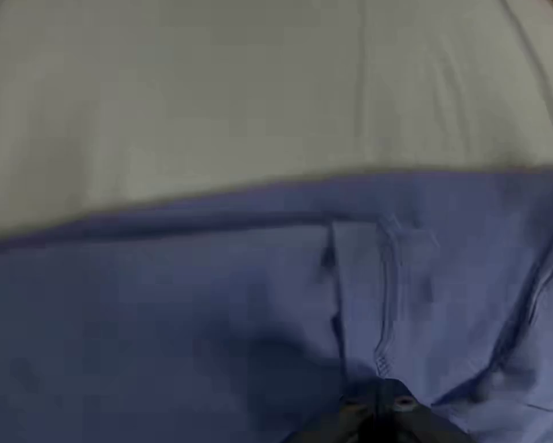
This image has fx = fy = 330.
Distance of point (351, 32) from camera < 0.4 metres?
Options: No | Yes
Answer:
Yes
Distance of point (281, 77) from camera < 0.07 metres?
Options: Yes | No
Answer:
No
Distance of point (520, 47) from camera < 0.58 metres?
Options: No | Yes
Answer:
Yes
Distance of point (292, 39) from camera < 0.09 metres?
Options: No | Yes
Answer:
No
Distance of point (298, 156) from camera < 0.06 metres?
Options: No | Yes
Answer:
No
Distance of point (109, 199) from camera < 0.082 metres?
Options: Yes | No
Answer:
No
